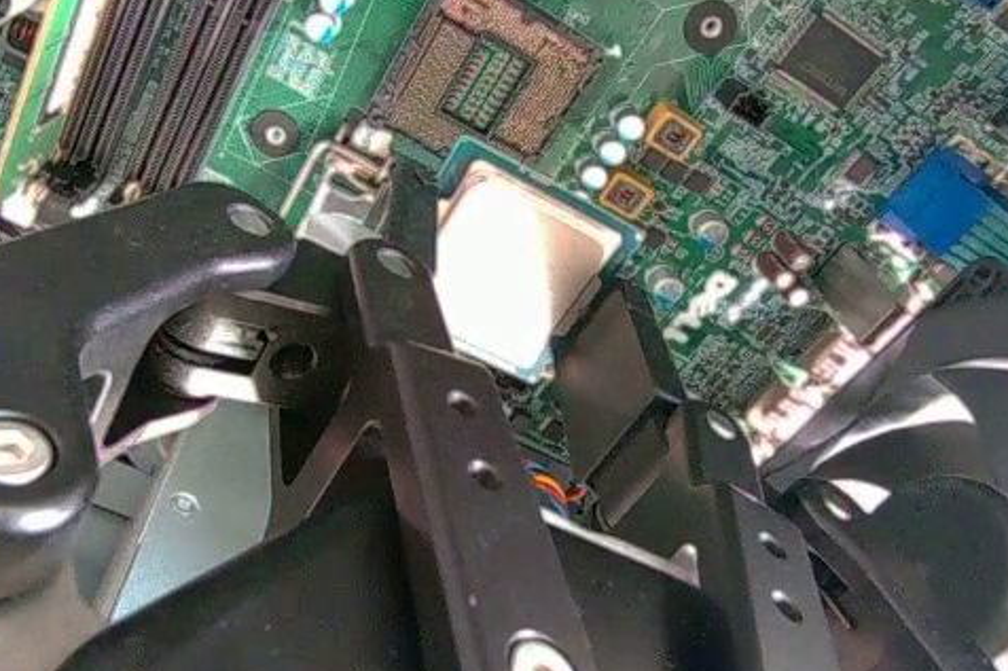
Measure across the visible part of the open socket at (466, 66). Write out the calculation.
Real size ≈ 4.1 cm
Edges: (411, 36), (563, 120)
Size in pixels = √((563 - 411)² + (120 - 36)²) = 174 px
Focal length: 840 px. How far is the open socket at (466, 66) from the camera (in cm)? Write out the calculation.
Depth = focal length · real size / size in pixels = 840 · 4.1 / 174 = 19.8 cm
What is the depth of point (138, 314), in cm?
8.6
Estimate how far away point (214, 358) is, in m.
0.105
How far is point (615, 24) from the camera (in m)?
0.194
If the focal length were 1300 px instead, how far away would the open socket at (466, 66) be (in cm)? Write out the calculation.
Depth = focal length · real size / size in pixels = 1300 · 4.1 / 174 = 30.6 cm
